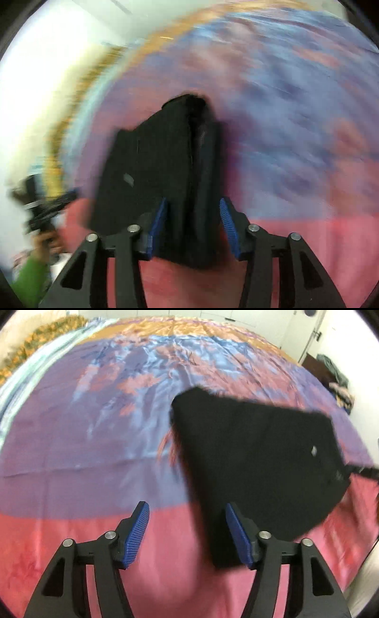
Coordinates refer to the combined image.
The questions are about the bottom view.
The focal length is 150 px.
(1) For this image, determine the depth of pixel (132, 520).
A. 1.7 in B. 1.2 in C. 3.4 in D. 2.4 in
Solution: C. 3.4 in
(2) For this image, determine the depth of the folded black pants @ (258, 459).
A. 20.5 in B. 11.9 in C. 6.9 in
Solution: C. 6.9 in
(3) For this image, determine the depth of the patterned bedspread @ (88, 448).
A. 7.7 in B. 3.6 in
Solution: A. 7.7 in
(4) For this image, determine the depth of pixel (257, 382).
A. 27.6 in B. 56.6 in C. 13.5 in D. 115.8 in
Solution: C. 13.5 in
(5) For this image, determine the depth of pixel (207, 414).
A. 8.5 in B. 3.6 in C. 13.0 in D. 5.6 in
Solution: A. 8.5 in
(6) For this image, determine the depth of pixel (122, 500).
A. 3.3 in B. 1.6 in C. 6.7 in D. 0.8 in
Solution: C. 6.7 in
